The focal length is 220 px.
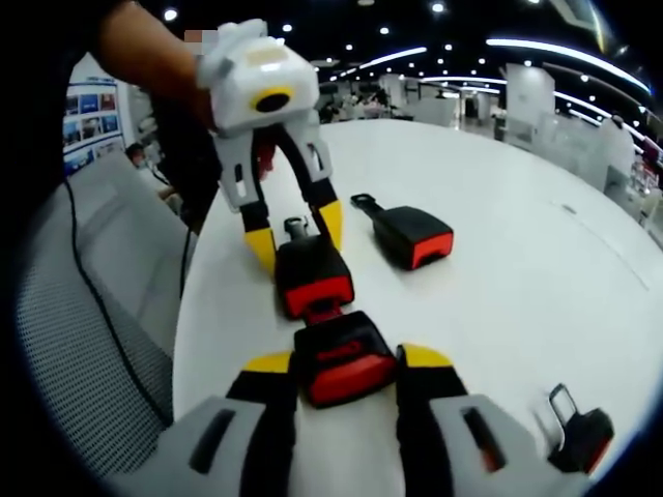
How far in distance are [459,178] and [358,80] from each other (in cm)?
604.7

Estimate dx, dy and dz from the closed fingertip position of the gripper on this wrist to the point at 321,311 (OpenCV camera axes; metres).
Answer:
(-0.015, -0.025, 0.013)

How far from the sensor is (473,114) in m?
3.746

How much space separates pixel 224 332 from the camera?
0.477 ft

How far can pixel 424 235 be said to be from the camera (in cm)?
16.2

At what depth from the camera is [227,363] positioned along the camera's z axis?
124mm

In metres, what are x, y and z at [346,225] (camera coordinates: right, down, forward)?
(0.009, -0.033, 0.247)

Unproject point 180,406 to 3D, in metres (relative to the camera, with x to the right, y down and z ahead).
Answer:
(-0.109, 0.106, 0.093)

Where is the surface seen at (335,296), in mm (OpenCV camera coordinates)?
(-2, 29, 146)

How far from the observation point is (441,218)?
24.0 cm

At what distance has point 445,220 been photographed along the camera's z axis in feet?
0.778

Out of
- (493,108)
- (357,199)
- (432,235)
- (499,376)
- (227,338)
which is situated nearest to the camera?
(499,376)

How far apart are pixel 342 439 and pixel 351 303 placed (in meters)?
0.096

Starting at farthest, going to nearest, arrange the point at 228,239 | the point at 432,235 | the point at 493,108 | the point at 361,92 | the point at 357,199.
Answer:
1. the point at 361,92
2. the point at 493,108
3. the point at 357,199
4. the point at 228,239
5. the point at 432,235

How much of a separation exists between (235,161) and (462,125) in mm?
5859

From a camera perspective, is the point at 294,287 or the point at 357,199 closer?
the point at 294,287

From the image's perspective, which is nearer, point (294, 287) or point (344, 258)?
point (294, 287)

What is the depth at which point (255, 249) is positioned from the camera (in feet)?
0.558

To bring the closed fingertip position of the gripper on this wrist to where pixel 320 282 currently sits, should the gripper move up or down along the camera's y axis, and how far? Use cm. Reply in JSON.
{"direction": "up", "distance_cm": 4.4}

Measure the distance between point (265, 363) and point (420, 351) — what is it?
0.247 ft

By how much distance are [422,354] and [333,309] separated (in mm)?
65

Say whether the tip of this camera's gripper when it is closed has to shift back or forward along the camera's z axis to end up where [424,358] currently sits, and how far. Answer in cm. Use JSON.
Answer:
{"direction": "back", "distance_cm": 3.6}

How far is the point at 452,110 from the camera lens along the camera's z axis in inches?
47.96

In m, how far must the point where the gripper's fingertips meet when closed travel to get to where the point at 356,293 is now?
0.053

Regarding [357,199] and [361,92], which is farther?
[361,92]

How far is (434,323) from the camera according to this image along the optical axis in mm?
135

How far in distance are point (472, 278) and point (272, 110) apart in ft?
0.633
